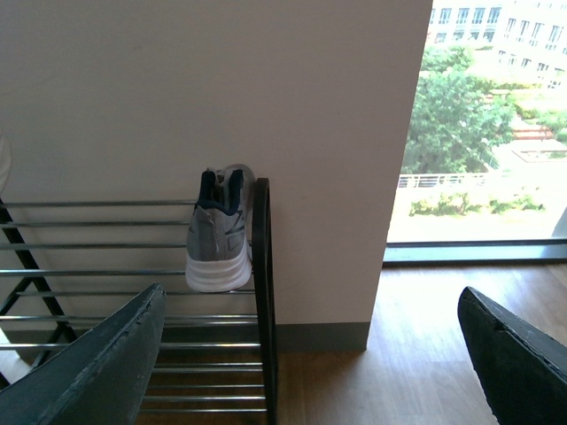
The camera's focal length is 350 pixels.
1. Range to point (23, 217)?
64.3 cm
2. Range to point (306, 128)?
56.7 cm
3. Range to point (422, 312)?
103.9 cm
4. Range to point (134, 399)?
8.2 cm
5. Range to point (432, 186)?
116.9 cm
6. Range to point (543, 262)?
122.3 cm
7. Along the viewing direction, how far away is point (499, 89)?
97.4 cm
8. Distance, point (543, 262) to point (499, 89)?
65.0 cm
